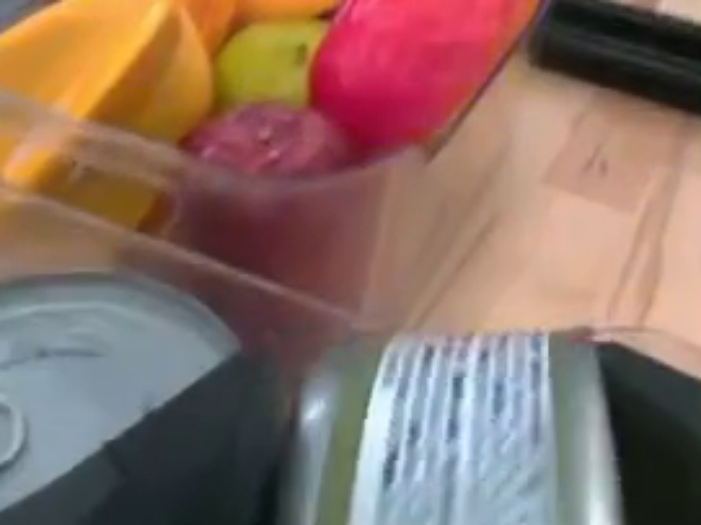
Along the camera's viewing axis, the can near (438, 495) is 7.9cm out.
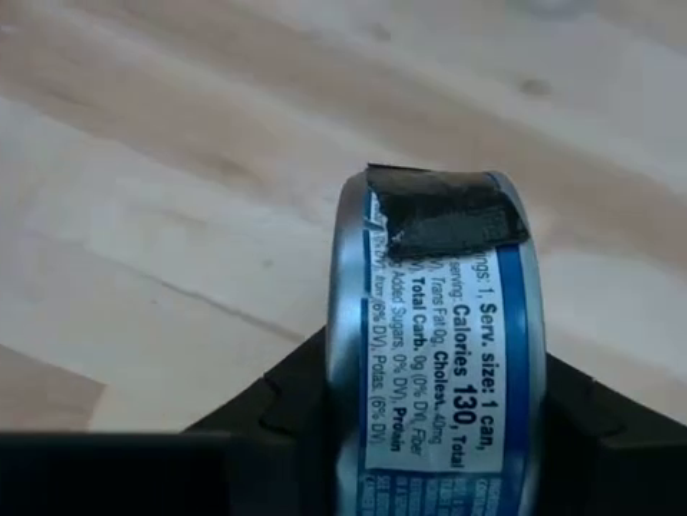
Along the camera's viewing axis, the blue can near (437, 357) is 7.0cm out.
